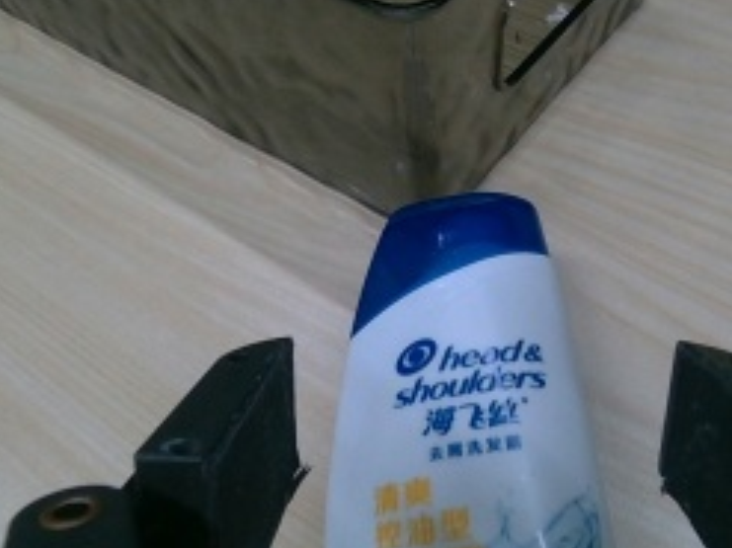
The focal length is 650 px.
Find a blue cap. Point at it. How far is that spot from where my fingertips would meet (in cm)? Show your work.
Where the fingertips would meet: pixel (467, 372), depth ≈ 11.2 cm
Blue cap: pixel (457, 229), depth ≈ 16.0 cm
Ahead = object depth - fingertip depth = 16.0 - 11.2 = 4.8 cm
Right of the fingertips ≈ 0.1 cm
Down from the fingertips ≈ -3.3 cm
Distance = sqrt(ahead^2 + right^2 + down^2) = sqrt(4.8^2 + 0.1^2 + (-3.3)^2) = 5.8 cm
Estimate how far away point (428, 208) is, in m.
0.17
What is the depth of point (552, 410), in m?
0.13
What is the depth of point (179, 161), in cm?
22.5
